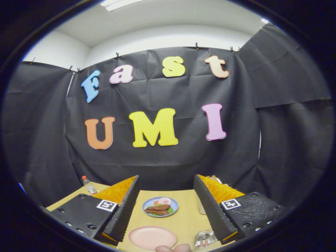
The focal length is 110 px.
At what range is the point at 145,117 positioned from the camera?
83.2 cm

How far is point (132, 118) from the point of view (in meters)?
0.833

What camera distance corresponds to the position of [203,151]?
2.590 ft

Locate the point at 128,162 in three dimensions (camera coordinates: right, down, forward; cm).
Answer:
(-31.1, 32.8, 80.7)

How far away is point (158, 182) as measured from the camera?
0.783 m

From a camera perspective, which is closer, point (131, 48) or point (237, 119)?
point (237, 119)

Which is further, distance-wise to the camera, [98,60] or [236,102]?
[98,60]

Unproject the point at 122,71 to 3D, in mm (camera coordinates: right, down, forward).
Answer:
(-420, -567, 853)

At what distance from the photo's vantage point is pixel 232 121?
798mm

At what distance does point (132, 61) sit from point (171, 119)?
0.739m

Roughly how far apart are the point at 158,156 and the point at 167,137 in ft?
0.573

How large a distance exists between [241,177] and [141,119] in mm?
1032

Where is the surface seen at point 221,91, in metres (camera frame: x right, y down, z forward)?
(0.436, -0.330, 0.812)

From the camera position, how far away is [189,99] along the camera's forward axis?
836 millimetres

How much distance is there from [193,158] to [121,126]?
0.613 meters

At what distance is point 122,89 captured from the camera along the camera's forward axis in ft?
2.752

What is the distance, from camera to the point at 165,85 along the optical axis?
84.1cm

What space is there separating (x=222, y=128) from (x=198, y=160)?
0.336 m

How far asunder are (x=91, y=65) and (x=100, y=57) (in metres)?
0.147

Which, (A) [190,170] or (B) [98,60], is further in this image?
(B) [98,60]

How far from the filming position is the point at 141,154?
2.664 feet
